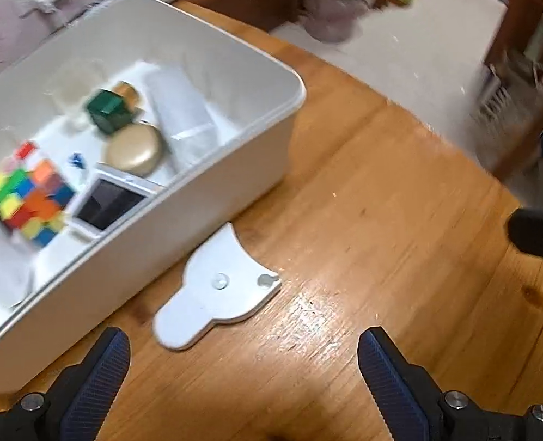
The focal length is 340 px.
From the look of it, the spot at (341, 379) is 19 centimeters from the camera.
The camera's distance to the spot at (187, 127) comes out to 20 centimeters.
Taking depth into account, the spot at (356, 95) and the spot at (359, 116) are 3 centimeters apart.
The distance between the lens and the spot at (393, 74) is 124 centimeters.
A string stretched from the spot at (341, 379) to the spot at (393, 74) would measure 136 centimeters.
From the look of it, the spot at (425, 111) is 116 centimeters from the camera.
